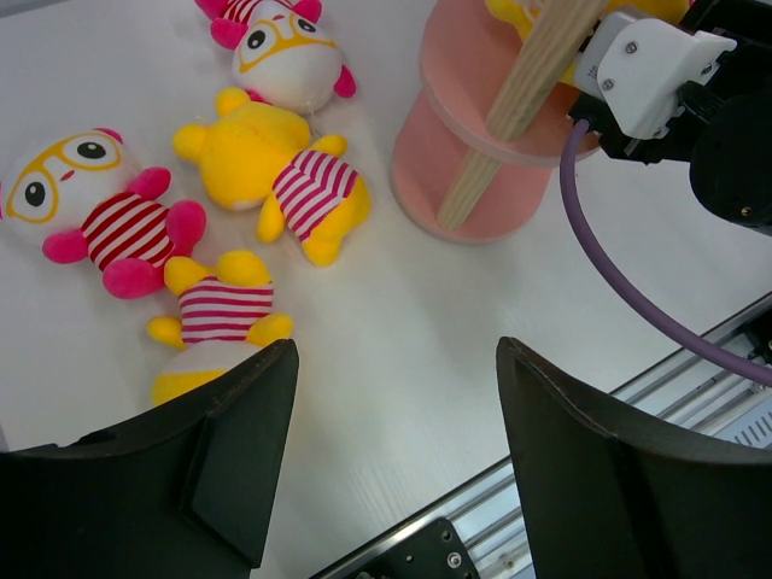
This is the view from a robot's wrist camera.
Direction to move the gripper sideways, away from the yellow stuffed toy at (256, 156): right.
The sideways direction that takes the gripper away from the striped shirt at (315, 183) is right.
